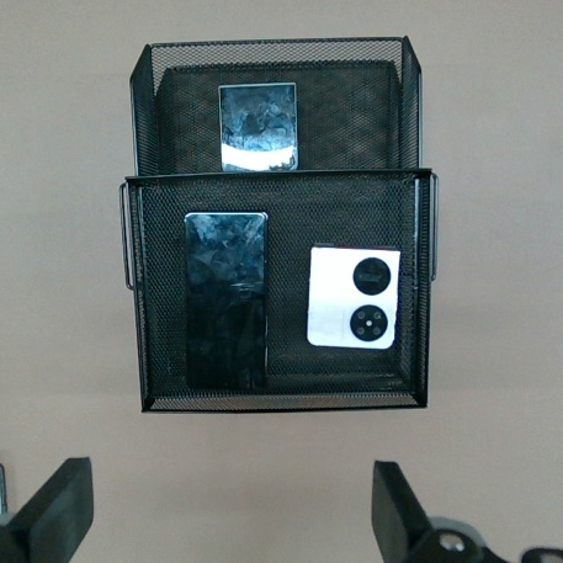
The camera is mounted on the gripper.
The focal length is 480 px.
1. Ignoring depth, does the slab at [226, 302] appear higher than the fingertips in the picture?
yes
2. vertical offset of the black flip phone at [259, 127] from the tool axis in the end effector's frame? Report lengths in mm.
up 185 millimeters
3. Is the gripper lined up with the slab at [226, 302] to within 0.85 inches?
no
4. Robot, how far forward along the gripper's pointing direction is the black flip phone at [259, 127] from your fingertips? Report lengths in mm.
about 307 millimeters
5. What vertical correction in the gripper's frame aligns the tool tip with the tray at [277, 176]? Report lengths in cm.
up 13.2 centimeters
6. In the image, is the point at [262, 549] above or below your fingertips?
below
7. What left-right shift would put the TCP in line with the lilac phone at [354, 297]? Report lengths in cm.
right 8.6 centimeters
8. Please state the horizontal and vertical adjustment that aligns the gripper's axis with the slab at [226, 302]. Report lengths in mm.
left 23 millimeters, then up 26 millimeters
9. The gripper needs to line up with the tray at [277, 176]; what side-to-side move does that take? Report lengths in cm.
right 2.1 centimeters
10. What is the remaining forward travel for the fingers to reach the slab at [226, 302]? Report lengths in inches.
about 10.2 inches
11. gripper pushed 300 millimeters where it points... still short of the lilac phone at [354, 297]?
no
